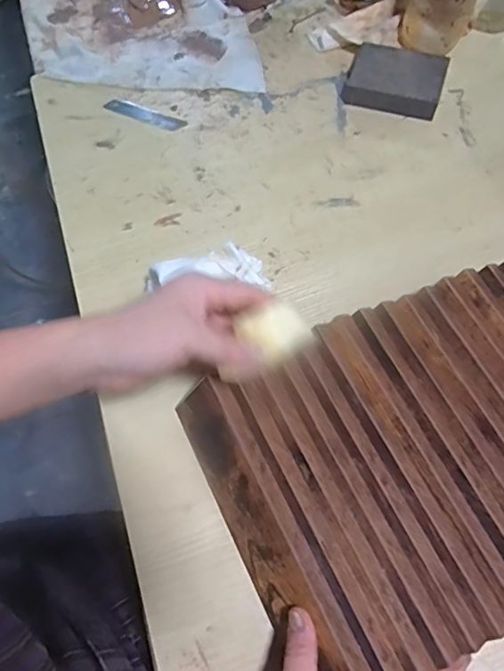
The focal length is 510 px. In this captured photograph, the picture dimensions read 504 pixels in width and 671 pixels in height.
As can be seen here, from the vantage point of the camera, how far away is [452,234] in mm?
508

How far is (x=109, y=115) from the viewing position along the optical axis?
0.579m

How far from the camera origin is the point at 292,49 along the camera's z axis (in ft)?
1.972

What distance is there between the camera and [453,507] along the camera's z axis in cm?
36.0

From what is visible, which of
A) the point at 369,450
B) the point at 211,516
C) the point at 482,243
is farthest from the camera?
the point at 482,243

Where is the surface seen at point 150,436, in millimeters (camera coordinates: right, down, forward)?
(-90, 89, 446)

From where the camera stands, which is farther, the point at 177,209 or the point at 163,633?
the point at 177,209

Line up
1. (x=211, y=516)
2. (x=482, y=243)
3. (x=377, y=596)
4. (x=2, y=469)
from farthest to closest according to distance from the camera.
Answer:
(x=2, y=469)
(x=482, y=243)
(x=211, y=516)
(x=377, y=596)

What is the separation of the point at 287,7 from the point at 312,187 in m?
0.284

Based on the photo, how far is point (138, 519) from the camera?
1.374 ft

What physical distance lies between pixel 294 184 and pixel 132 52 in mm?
274

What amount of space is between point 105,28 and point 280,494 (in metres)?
0.614

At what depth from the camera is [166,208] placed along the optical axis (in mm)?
530

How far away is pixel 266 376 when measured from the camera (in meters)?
0.399

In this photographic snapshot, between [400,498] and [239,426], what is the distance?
0.421 feet

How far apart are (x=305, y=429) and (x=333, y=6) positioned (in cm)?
54.1

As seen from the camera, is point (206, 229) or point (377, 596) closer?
point (377, 596)

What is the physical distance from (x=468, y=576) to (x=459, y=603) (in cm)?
1.9

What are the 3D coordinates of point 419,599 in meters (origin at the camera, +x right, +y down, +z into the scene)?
(0.113, 0.178, 0.340)

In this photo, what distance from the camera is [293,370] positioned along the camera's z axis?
398 mm

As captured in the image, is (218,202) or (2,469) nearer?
(218,202)

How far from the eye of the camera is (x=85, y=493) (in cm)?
131.8

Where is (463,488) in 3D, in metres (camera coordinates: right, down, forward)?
(0.153, 0.110, 0.365)
